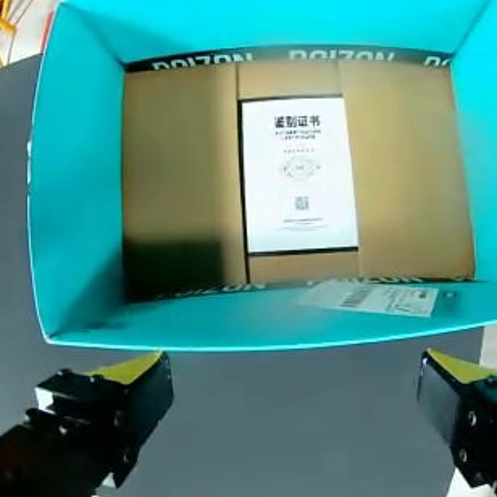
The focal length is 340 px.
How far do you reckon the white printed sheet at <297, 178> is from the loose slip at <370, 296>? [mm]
147 millimetres.
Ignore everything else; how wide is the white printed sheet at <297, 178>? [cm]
11.4 centimetres.
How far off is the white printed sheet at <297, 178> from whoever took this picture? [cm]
34.8 centimetres.
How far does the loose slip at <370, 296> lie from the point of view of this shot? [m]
0.268 metres.
